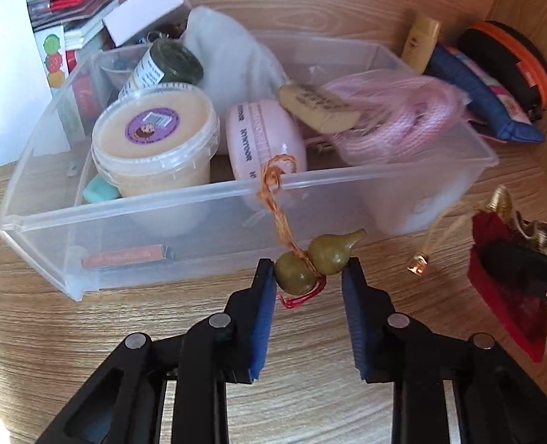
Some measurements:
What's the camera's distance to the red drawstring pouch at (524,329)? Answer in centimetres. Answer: Measured from the camera, the red drawstring pouch at (524,329) is 8.0 centimetres away.
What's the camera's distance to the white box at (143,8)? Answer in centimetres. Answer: Measured from the camera, the white box at (143,8) is 17.1 centimetres away.
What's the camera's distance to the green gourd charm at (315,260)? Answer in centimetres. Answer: Measured from the camera, the green gourd charm at (315,260) is 10.9 centimetres away.
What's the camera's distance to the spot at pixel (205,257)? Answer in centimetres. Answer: Measured from the camera, the spot at pixel (205,257) is 13.5 centimetres away.
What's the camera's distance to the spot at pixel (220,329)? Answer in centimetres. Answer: Measured from the camera, the spot at pixel (220,329) is 7.8 centimetres away.
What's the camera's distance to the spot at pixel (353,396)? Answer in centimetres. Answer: Measured from the camera, the spot at pixel (353,396) is 12.2 centimetres away.
